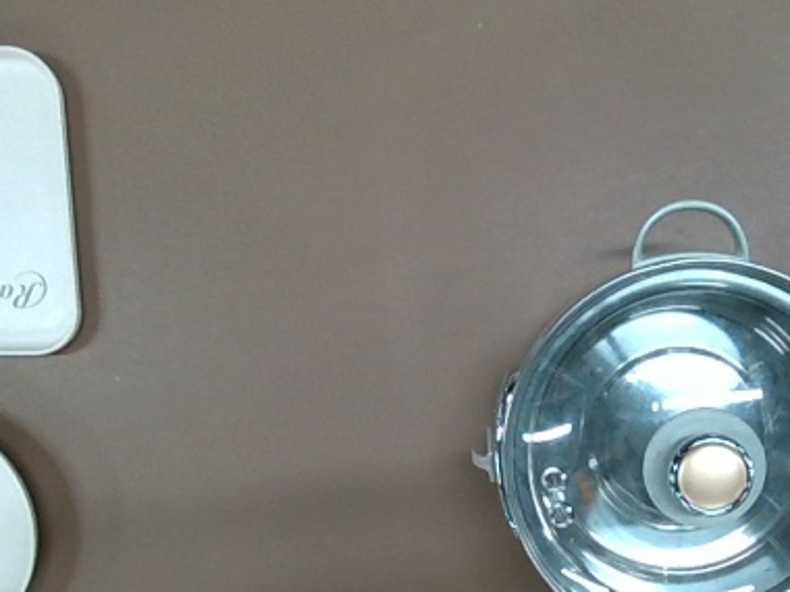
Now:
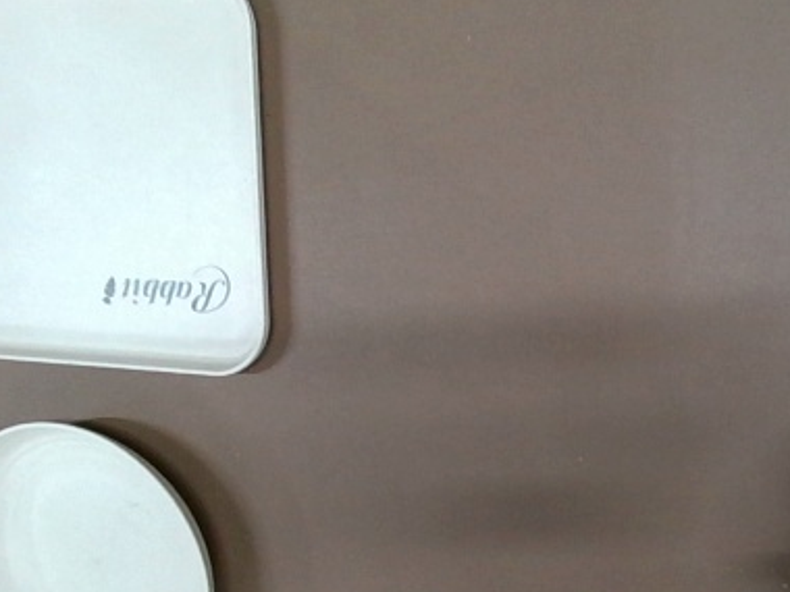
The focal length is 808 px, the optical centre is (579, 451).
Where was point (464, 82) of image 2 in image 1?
[225, 134]
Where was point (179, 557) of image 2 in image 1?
[5, 514]
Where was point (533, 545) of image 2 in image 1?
[299, 465]
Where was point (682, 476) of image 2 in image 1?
[402, 401]
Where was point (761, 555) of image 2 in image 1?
[463, 452]
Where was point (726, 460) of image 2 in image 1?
[431, 386]
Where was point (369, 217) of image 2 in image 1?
[158, 230]
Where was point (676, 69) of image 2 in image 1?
[370, 125]
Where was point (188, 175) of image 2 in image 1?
[9, 204]
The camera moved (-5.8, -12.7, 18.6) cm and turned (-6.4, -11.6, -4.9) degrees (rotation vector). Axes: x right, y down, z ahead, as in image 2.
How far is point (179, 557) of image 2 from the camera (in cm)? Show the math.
In image 1: (5, 514)
Lens distortion: small
Corrected for the turn = (5, 514) rotated by (6.4, 11.6, 4.9) degrees = (223, 384)
Shift in y = 384 − 557 = -173 px
Pixels from centre = 384 − 451 = -67 px
Depth = (focal length × move down − pixels from centre × move ahead) ÷ shift = (808 × (-12.7) − (-67) × 18.6) ÷ (-173) = (-10261.6 − (-1246.2)) ÷ (-173) = -9015.4 ÷ (-173) = 52.1 cm
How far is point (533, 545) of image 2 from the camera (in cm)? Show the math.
In image 1: (299, 465)
Lens distortion: small
Corrected for the turn = (299, 465) rotated by (6.4, 11.6, 4.9) degrees = (475, 360)
Shift in y = 360 − 545 = -185 px
Pixels from centre = 360 − 451 = -91 px
Depth = (focal length × move down − pixels from centre × move ahead) ÷ shift = (808 × (-12.7) − (-91) × 18.6) ÷ (-185) = (-10261.6 − (-1692.6)) ÷ (-185) = -8569 ÷ (-185) = 46.3 cm
